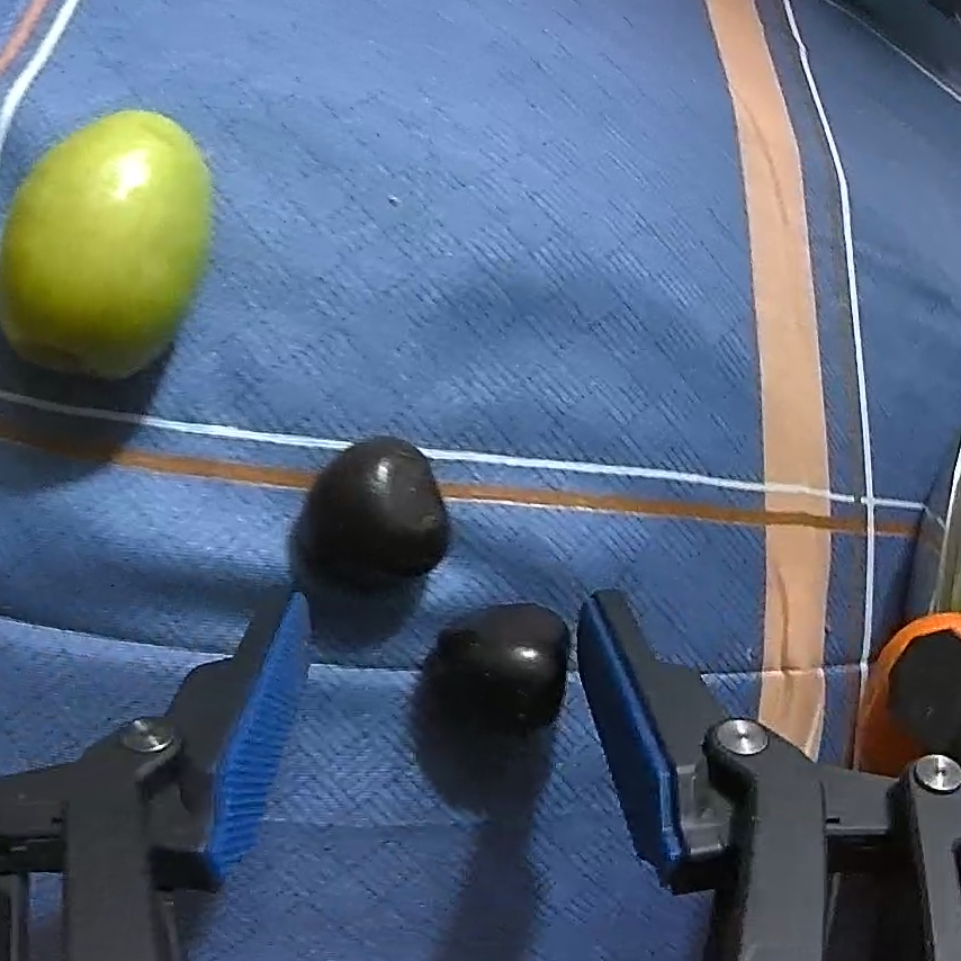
Would the orange at (x=885, y=748) have to shift left in the image to move horizontally toward the small dark fruit at (x=496, y=667)?
(A) yes
(B) no
Answer: A
From the point of view of a person staring straight into this camera, is the orange at (x=885, y=748) toward their left or right?
(A) left
(B) right
Answer: A
If this photo were rotated a full 360 degrees, would the small dark fruit at (x=496, y=667) end up to the right or left of the green fruit at (x=109, y=225)?
(A) left
(B) right
Answer: B
